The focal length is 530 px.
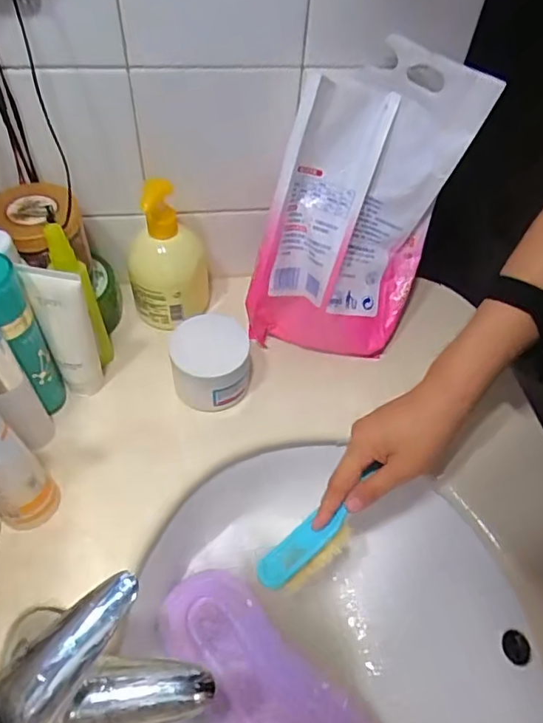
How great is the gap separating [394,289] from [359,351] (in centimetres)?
7.8

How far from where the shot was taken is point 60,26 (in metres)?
0.417

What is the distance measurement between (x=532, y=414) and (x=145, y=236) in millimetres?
451

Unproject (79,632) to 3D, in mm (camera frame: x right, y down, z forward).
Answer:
(-116, 163, 315)

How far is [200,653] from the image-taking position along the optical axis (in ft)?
1.537

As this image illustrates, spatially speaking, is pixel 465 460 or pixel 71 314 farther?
pixel 465 460

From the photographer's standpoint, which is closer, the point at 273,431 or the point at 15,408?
the point at 15,408

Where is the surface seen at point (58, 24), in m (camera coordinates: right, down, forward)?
(-0.166, -0.262, 0.414)

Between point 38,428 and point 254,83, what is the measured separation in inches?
14.68

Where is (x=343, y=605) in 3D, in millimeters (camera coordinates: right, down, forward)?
(75, 254, 548)

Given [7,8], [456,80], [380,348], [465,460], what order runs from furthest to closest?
[380,348], [465,460], [456,80], [7,8]

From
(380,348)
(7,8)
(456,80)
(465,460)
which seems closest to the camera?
(7,8)

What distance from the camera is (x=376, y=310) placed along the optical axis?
58.2 centimetres

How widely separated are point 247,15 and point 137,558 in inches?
17.90

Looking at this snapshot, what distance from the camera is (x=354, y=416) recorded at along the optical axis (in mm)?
553

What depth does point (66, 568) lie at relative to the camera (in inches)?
17.47

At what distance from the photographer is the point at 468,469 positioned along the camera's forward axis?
0.521 meters

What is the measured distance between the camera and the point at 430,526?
572 millimetres

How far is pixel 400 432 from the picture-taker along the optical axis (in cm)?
44.8

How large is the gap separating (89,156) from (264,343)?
0.257 meters

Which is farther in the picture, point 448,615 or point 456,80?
point 448,615

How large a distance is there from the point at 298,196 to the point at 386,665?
46.5 cm

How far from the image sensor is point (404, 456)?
44.9 centimetres
